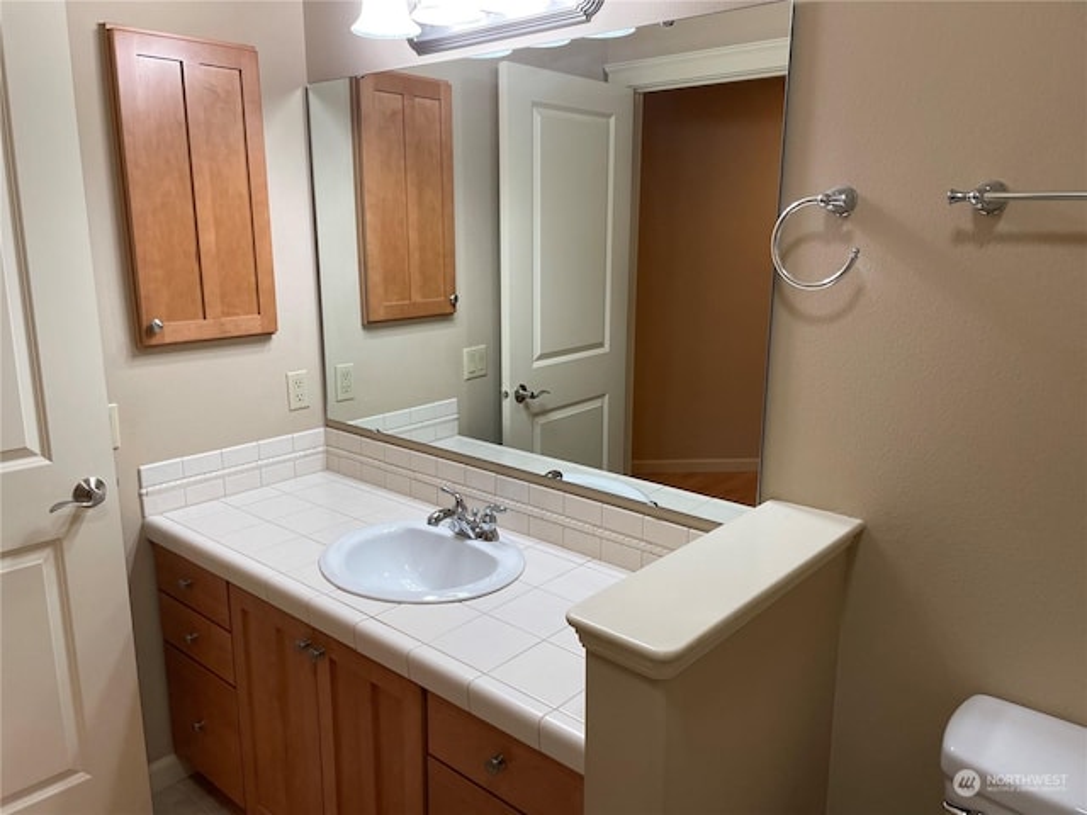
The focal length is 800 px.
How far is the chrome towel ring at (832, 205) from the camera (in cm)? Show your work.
Opposite edges: (815, 194), (815, 291)
True size ≈ 15.8 cm
Size in pixels = 291 - 194 = 97 px
Distance from the camera = focal length · true size / size in pixels = 800 · 15.8 / 97 = 130.3 cm
